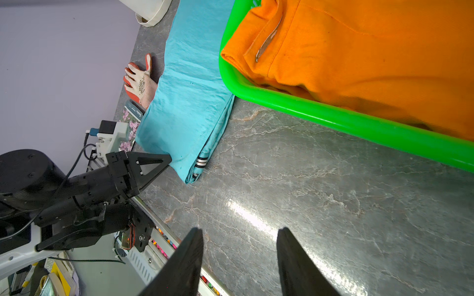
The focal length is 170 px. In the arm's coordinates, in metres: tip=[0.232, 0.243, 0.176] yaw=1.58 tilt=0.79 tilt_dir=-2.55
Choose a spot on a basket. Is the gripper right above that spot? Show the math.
Basket: pixel (333, 120)
Where the gripper would land: (293, 202)
Error right in the image: about 0.056 m
Error up in the image: about 0.080 m
Image right, in the arm's axes = (cos(yaw), sin(yaw)) = (cos(1.58), sin(1.58)) = (-0.009, 1.000)
Image up, in the arm's axes = (-sin(yaw), cos(yaw)) = (-1.000, -0.009)
Move = error right * image right + error up * image up = 0.056 * (-0.009, 1.000) + 0.080 * (-1.000, -0.009) = (-0.081, 0.055) m
New position = tip + move = (0.232, 0.243) + (-0.081, 0.055) = (0.151, 0.298) m
Distance to move = sqrt((-0.081)^2 + 0.055^2) = 0.098 m
Lined up (within 0.02 m)? 0.098 >= 0.02, so no
